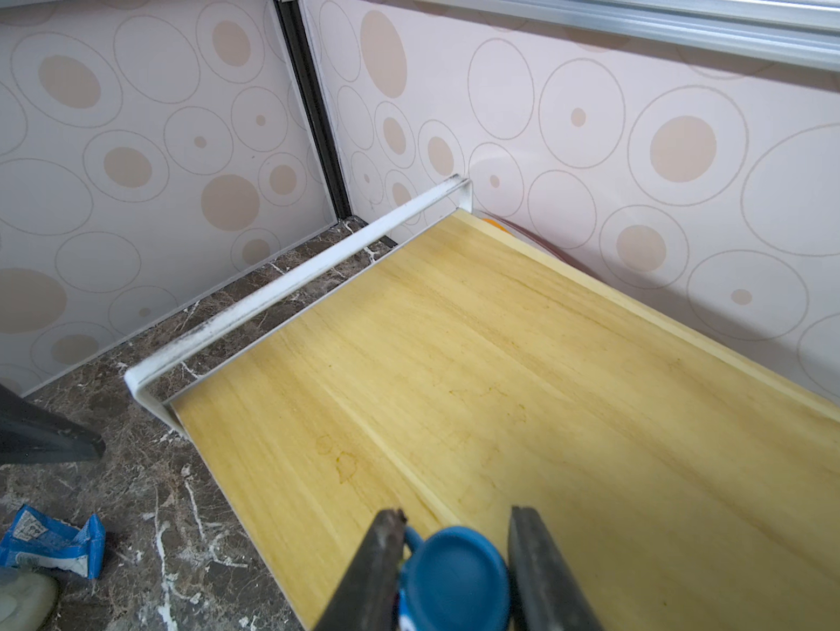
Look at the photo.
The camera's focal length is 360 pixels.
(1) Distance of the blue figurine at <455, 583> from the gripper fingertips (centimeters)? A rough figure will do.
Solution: about 2 cm
